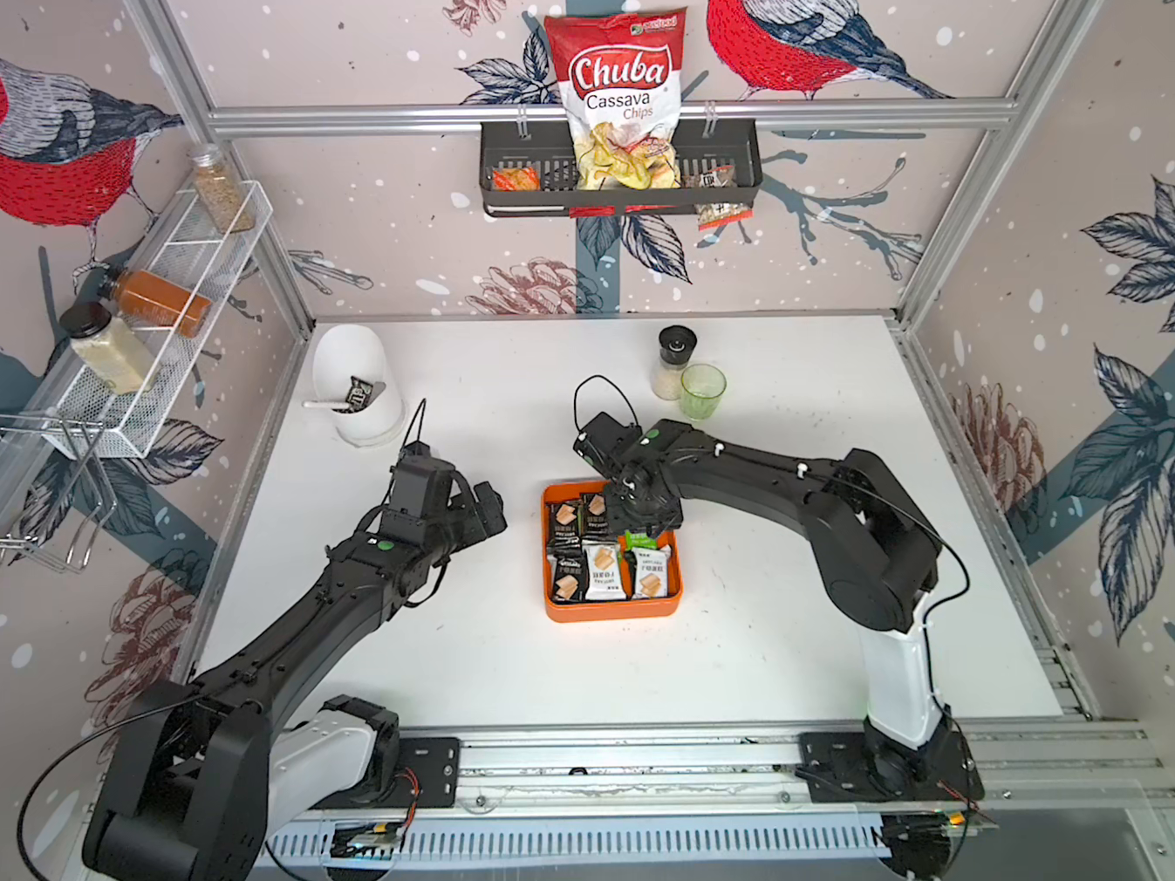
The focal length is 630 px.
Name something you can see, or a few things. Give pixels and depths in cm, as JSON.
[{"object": "white rounded container", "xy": [351, 374], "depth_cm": 105.9}, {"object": "green translucent cup", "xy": [702, 386], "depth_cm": 107.3}, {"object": "black cap spice shaker", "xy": [678, 344], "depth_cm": 103.1}]
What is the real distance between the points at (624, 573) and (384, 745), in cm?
37.1
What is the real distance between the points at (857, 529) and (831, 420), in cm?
59.9
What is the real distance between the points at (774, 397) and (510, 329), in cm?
51.7
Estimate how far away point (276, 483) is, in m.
1.007
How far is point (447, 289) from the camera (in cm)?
122.8
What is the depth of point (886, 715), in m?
0.630
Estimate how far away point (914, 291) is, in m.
1.208
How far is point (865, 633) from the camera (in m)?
0.545
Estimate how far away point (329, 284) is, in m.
1.216
